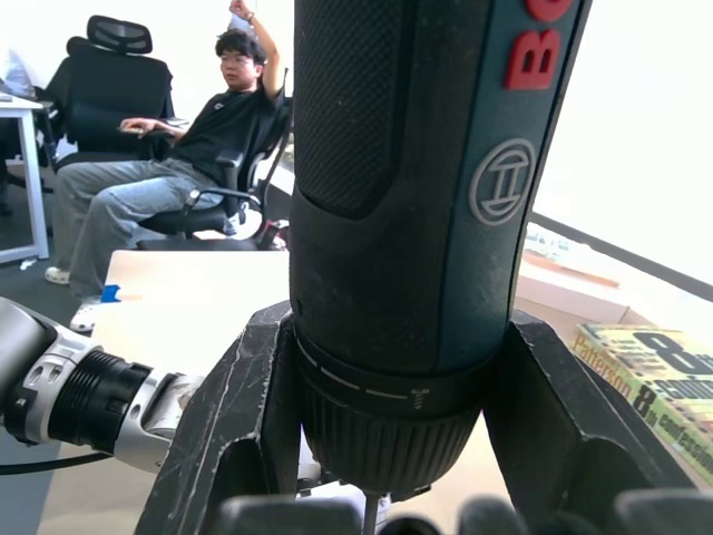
What distance separates pixel (608, 328) from the camera?
=> around 22.6 inches
Report the point-to-point distance between pixel (359, 182) and pixel (223, 407).
=> around 1.4 inches
Give the 3D distance separating pixel (549, 343) and pixel (608, 328).
=> around 23.3 inches
